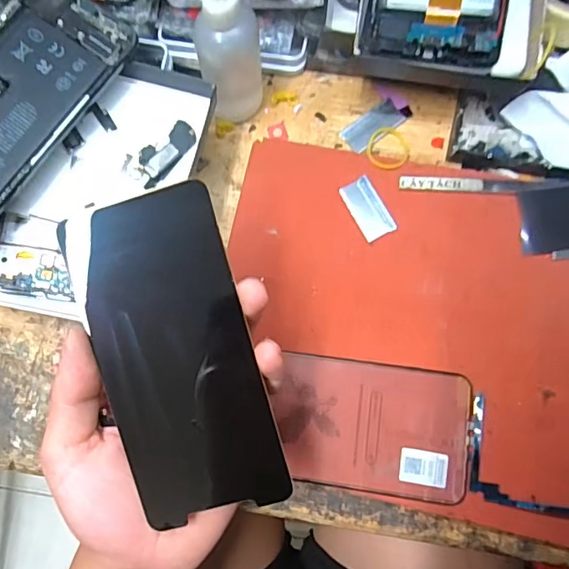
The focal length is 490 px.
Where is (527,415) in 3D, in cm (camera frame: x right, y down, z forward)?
(13.3, 7.4, 29.3)

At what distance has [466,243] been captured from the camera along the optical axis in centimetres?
31.7

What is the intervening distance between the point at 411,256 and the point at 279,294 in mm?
82

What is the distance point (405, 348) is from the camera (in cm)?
30.0

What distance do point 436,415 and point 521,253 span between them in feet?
0.36

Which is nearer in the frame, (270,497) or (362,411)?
(270,497)

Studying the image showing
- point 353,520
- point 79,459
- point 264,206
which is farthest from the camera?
point 264,206

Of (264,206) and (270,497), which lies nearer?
(270,497)

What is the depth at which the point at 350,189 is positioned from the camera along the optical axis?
0.32 meters

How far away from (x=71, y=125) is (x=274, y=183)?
126 millimetres

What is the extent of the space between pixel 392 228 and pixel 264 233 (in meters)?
0.08

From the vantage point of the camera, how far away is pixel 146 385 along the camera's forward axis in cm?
21.6

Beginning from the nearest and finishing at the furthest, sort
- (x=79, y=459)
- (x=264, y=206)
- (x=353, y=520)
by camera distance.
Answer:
(x=79, y=459) < (x=353, y=520) < (x=264, y=206)

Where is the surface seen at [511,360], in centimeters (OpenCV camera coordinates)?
(12.6, 4.5, 30.0)

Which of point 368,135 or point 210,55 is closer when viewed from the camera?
point 210,55

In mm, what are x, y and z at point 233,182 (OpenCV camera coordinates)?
(-35, -65, 329)

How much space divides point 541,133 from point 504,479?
206 mm

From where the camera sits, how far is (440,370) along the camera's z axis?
0.975ft

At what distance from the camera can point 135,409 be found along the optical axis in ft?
0.70

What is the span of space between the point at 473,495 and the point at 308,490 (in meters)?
0.09

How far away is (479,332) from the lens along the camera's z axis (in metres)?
0.30

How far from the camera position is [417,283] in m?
0.31

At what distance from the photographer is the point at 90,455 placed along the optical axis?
210 millimetres
